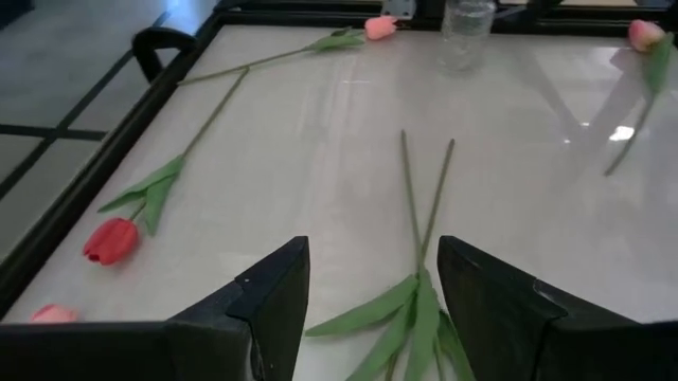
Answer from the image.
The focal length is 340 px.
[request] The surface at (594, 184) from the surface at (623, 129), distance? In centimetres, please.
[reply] 10.8
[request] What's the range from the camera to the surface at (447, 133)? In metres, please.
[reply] 0.406
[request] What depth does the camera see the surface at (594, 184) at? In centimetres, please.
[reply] 35.1
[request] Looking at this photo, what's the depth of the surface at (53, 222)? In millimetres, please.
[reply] 327
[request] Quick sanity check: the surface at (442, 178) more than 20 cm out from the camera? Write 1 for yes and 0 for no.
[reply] 1
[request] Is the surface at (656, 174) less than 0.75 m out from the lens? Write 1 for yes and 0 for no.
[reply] 1
